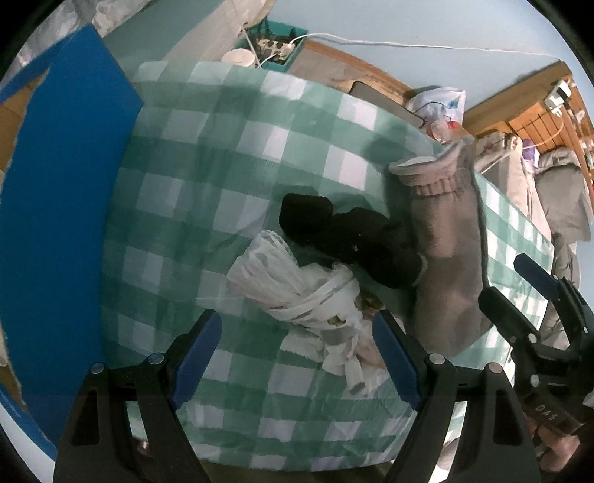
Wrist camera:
| measured depth of the green checked tablecloth at (208, 156) | 6.0 inches. |
| the grey fleece cover at (445, 253) ↔ the green checked tablecloth at (208, 156) distance | 7.3 inches. |
| closest to lens, the point at (248, 211) or the crumpled white patterned cloth at (307, 293) | The crumpled white patterned cloth at (307, 293). |
| foreground pick, the point at (359, 327) vs the point at (414, 301) | The point at (359, 327). |
| distance camera to the grey fleece cover at (445, 253) | 5.3 inches. |
| the point at (326, 231) distance from viewpoint | 5.5 inches. |
